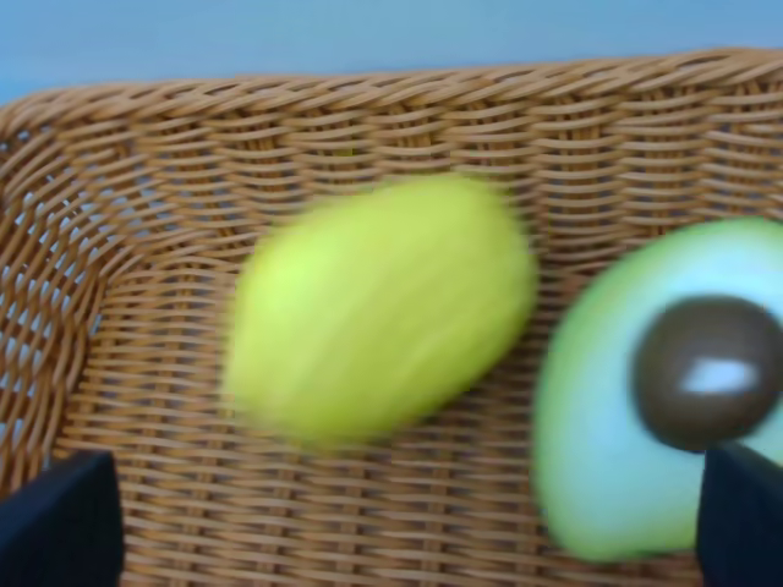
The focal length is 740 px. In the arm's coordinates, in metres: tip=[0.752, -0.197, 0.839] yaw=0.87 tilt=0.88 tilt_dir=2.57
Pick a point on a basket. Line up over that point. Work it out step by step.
Basket: pixel (140, 188)
Going straight down, the gripper lands at: (457, 565)
Offset right in the image: about -0.099 m
Offset up in the image: about 0.119 m
Image right, in the arm's axes = (cos(yaw), sin(yaw)) = (cos(0.87), sin(0.87)) = (0.645, 0.764)
Image up, in the arm's axes = (-sin(yaw), cos(yaw)) = (-0.764, 0.645)
Move = offset right * image right + offset up * image up = -0.099 * (0.645, 0.764) + 0.119 * (-0.764, 0.645) = (-0.155, 0.001) m
Target = tip + move = (0.752, -0.197) + (-0.155, 0.001) = (0.597, -0.196) m
Length of the move = sqrt((-0.155)^2 + 0.001^2) = 0.155 m
Lined up before moving (within 0.02 m)? 0.155 >= 0.02, so no
